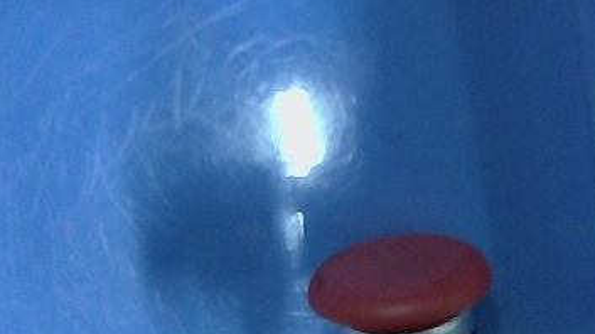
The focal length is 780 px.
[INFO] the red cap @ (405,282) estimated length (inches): 1.5
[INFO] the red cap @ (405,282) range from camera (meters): 0.163
